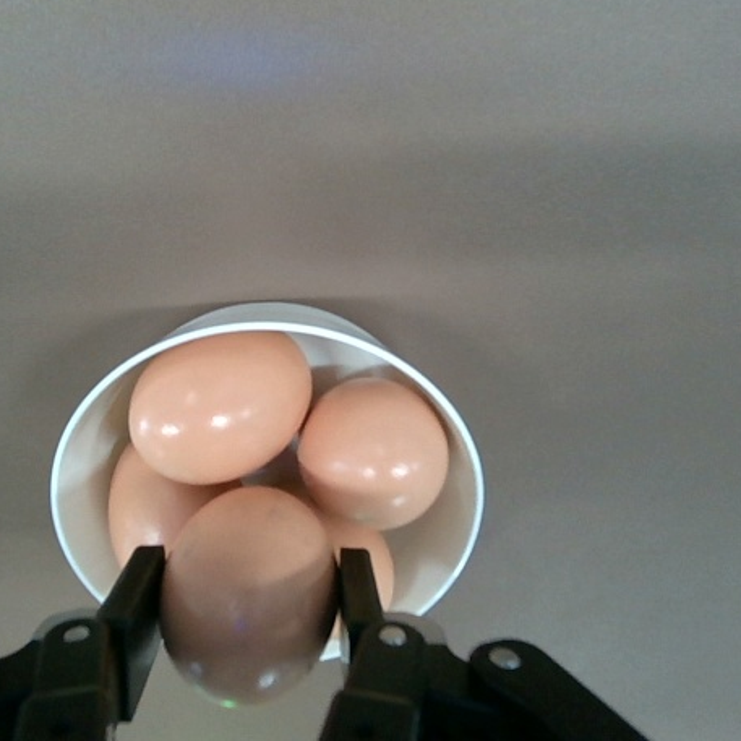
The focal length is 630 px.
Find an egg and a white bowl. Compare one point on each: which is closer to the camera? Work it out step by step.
Egg: pixel (245, 587), depth ≈ 13.3 cm
White bowl: pixel (91, 479), depth ≈ 18.5 cm
Depths: 13.3 < 18.5
Closer to the camera: egg
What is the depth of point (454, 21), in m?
0.162
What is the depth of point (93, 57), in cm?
16.4
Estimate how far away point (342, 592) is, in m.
0.136
